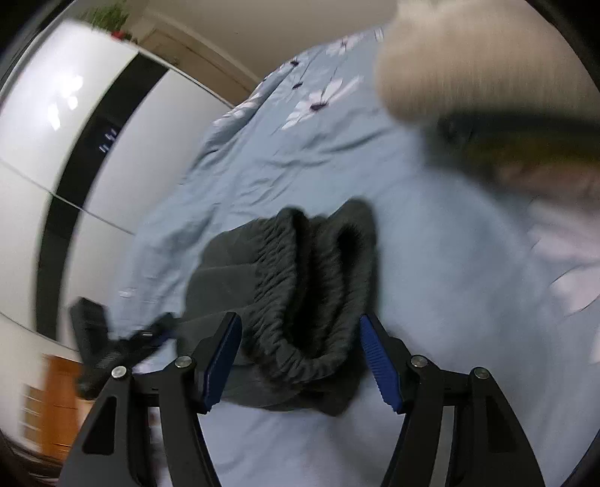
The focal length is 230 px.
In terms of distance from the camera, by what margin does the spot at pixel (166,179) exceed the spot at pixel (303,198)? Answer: 893 mm
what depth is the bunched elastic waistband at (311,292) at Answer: 143 mm
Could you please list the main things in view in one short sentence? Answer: A dark grey garment, a floral bedsheet, a stack of soft folded items, white panels with a black stripe, and black gripper jaws with blue pads.
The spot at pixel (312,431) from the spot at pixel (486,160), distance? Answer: 266 mm
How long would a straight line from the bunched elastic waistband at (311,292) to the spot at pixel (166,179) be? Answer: 1408 mm
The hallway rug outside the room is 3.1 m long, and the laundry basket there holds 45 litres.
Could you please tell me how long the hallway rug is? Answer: 3.1 m
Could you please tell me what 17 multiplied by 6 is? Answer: It is 102.
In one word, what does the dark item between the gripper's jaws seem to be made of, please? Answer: Fabric
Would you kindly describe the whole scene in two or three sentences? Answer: A dark garment lies bunched up on a light blue surface with a flower print, in front of the robot's gripper. A soft beige item rests on top of a stack to the right. Glossy white panels with a black stripe stand in the background on the left.
